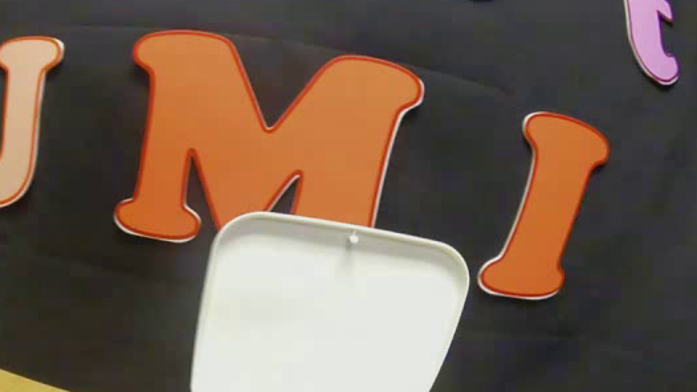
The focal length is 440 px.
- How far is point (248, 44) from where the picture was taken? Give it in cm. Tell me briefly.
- From the lens, point (248, 44) is about 47 cm away.
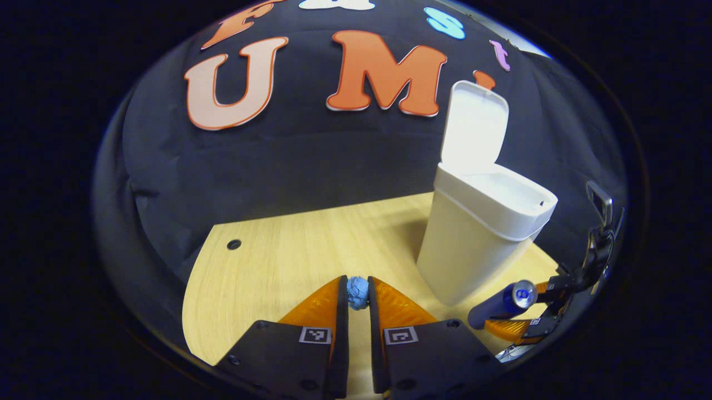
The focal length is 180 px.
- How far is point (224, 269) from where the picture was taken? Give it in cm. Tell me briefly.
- From the lens, point (224, 269) is about 37 cm away.
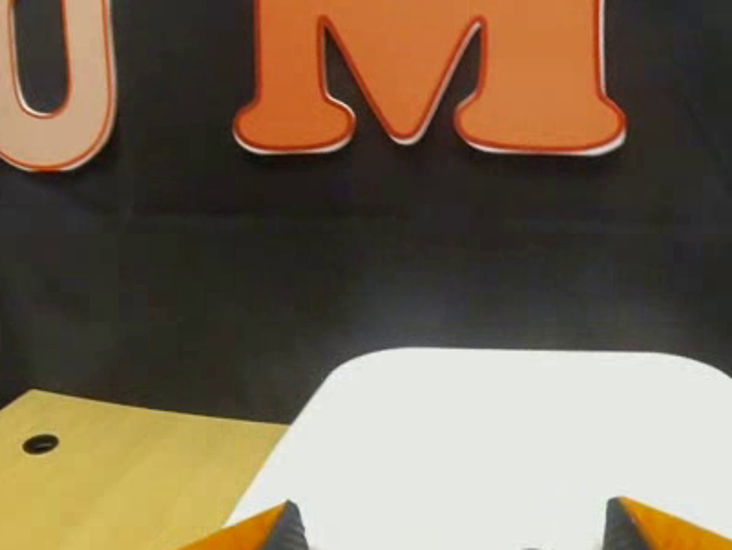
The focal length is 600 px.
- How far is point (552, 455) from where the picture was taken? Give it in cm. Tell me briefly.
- From the lens, point (552, 455) is about 20 cm away.
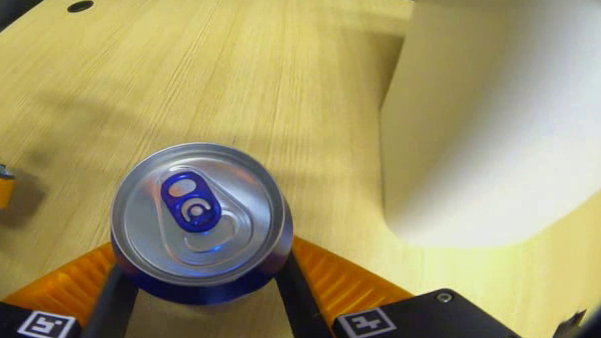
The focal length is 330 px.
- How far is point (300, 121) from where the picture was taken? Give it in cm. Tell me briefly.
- From the lens, point (300, 121) is about 31 cm away.
